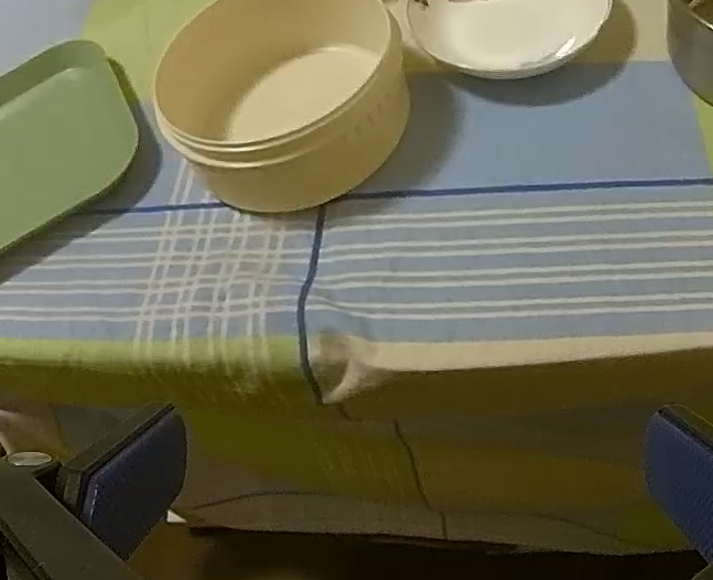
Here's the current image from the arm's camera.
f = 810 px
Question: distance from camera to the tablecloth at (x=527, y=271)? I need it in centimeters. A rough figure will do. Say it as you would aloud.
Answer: Thirty-three centimetres

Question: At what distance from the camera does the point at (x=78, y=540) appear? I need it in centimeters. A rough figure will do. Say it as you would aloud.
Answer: Eight centimetres

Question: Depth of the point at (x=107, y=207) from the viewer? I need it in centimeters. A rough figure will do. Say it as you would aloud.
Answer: Forty centimetres

